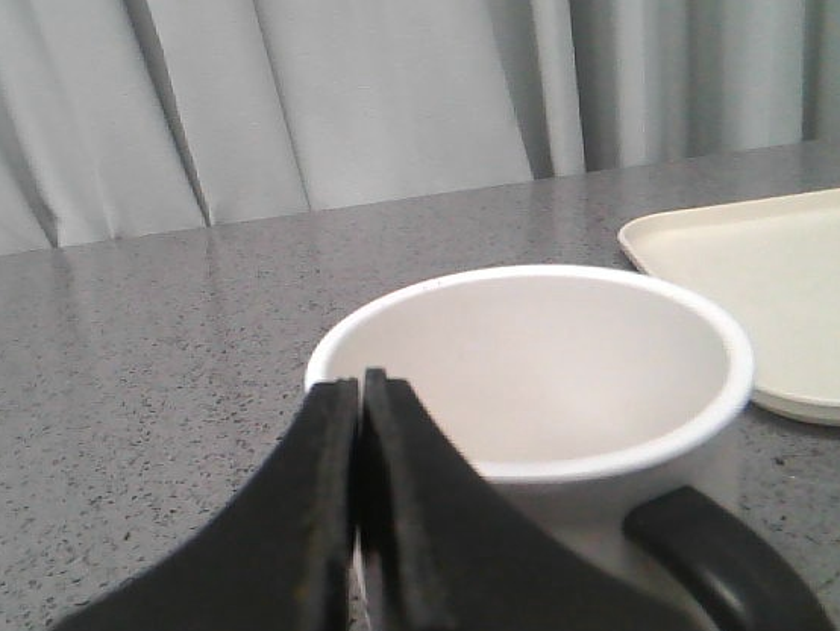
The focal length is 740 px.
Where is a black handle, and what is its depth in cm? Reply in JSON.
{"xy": [767, 612], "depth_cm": 11.5}
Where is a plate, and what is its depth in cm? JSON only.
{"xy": [763, 258], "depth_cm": 39.5}
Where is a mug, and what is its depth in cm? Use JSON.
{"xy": [589, 387], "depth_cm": 20.2}
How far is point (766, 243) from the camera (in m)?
0.41
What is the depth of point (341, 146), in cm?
63.0
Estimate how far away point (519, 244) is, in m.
0.48
